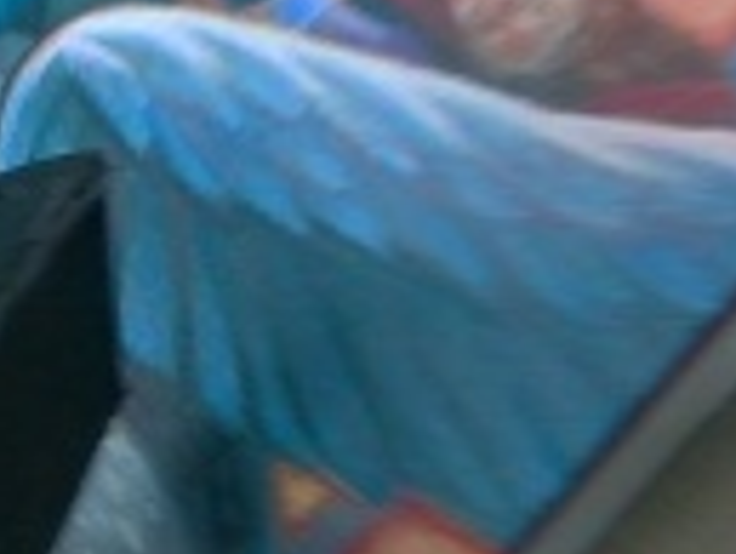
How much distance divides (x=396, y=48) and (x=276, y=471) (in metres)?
0.05

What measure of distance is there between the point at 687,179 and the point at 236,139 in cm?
4.9

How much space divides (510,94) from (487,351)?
0.03 meters

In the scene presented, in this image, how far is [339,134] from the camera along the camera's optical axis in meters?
0.14

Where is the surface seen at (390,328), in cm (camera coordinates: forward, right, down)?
(12.7, 0.2, 0.5)

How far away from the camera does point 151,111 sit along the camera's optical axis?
0.14 metres

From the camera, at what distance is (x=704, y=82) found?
0.407 feet

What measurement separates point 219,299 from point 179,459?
0.060 feet

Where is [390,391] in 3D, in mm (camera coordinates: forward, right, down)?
(124, 2, 11)

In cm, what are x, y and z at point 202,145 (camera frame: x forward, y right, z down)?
(13.8, -1.8, -1.5)

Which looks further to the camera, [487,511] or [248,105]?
[248,105]

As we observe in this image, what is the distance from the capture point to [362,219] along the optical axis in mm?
132

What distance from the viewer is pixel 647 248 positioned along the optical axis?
12.1 cm

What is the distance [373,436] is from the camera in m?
0.12

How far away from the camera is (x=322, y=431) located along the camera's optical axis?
4.94 inches

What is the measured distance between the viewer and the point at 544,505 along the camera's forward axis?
4.57 inches

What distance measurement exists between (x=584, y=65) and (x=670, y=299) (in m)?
0.03

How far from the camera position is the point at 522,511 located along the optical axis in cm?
11.6
